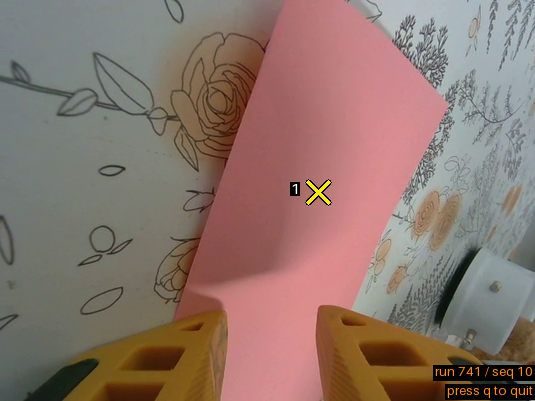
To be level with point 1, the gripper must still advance 2 cm.
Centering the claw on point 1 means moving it 1 cm to the right and 3 cm up.
